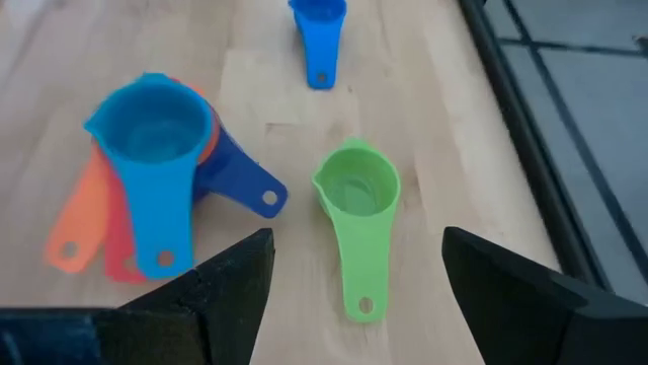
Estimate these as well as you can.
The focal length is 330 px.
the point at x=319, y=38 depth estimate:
34.2 cm
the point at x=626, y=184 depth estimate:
147.7 cm
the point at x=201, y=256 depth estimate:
24.4 cm
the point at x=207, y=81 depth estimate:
32.9 cm
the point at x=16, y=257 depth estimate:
22.8 cm
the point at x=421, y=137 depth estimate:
32.6 cm
